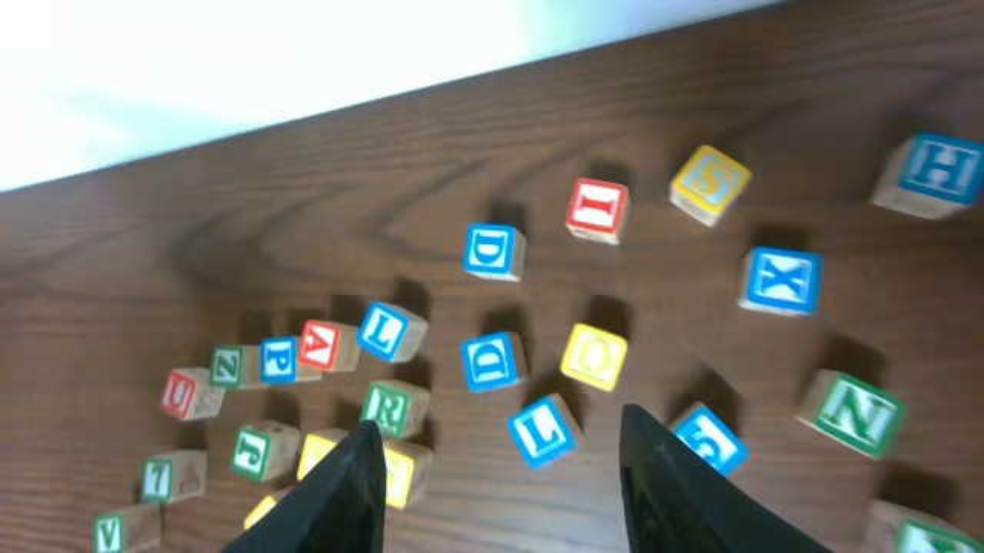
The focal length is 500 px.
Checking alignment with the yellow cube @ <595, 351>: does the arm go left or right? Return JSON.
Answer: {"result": "right"}
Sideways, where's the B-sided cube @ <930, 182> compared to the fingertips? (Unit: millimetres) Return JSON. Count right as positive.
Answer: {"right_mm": 212}
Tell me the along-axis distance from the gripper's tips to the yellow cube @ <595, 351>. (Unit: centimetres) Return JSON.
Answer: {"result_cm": 16.2}
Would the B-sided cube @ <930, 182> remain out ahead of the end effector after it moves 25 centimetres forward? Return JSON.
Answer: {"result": false}
